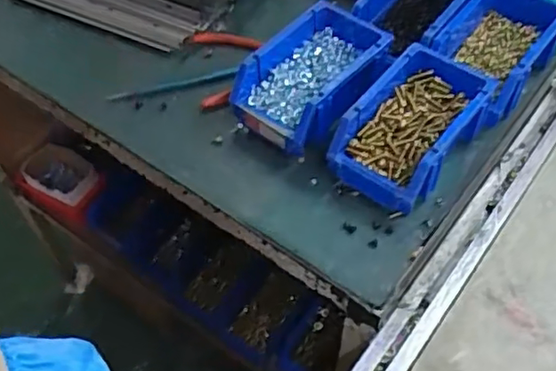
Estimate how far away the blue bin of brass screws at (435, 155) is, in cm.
60.5
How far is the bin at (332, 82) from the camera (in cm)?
64.2
